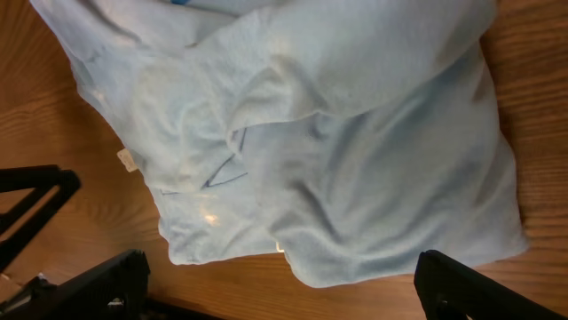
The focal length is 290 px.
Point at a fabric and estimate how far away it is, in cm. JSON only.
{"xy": [298, 112], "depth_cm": 18.2}
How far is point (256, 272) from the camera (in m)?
0.326
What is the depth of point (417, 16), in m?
0.141
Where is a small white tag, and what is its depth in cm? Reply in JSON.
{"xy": [125, 156], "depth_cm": 33.2}
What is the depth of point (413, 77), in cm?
15.1
